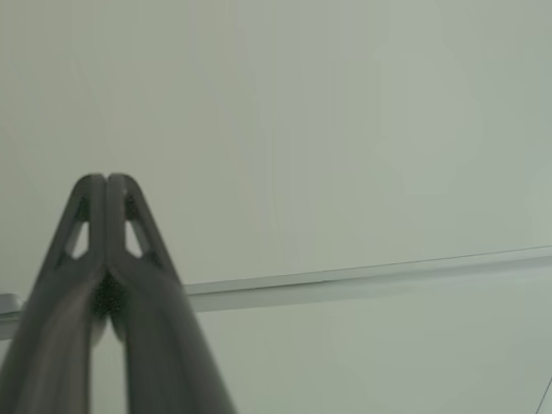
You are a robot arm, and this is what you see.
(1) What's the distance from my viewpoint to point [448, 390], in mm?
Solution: 1200 millimeters
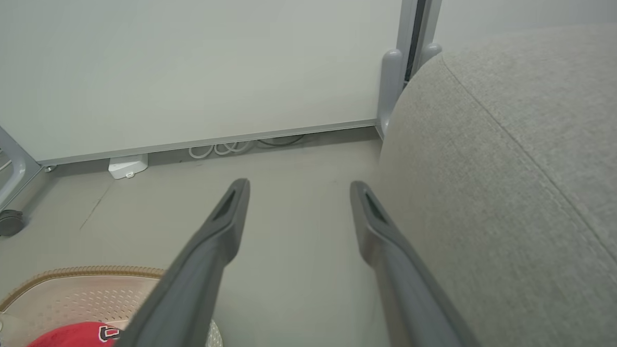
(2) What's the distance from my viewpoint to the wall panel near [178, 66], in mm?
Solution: 497 millimeters
